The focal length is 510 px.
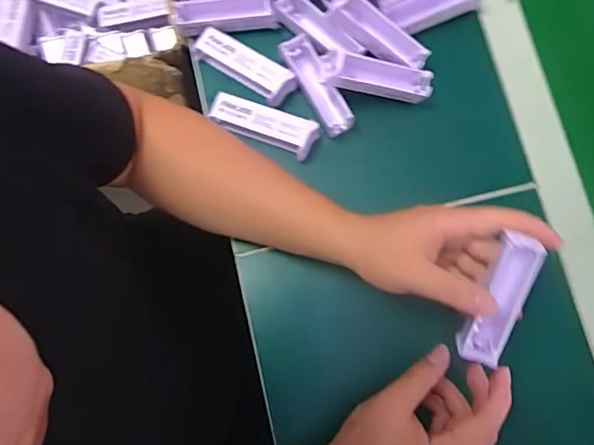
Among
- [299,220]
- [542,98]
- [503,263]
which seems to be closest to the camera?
[503,263]

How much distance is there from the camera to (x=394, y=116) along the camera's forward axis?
1.705 feet

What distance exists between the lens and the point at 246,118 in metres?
0.495

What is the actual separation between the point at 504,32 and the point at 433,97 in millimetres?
101

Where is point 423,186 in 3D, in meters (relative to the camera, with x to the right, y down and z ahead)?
(0.125, -0.036, 0.511)

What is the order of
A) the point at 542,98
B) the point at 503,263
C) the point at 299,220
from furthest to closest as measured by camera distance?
1. the point at 542,98
2. the point at 299,220
3. the point at 503,263

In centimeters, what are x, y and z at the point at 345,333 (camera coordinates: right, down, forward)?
(4.8, 11.0, 50.7)

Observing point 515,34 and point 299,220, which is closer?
point 299,220

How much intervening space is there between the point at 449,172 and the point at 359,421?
25.4cm

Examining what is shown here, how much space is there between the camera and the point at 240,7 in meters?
0.519

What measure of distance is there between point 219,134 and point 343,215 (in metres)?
0.133

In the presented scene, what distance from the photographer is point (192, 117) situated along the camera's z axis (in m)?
0.464

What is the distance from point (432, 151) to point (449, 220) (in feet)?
0.457

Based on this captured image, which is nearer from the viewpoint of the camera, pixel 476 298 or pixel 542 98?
pixel 476 298

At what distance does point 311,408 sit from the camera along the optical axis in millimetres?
475

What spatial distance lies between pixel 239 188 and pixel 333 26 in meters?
0.195

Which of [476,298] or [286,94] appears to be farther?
[286,94]

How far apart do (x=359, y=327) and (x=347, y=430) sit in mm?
117

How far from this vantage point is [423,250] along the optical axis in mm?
389

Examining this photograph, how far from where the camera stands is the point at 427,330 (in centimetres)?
48.5

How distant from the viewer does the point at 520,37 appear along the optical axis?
52.3 centimetres

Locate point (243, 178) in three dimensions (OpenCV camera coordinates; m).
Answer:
(-0.046, -0.038, 0.447)

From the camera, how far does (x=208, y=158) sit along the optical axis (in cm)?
44.8
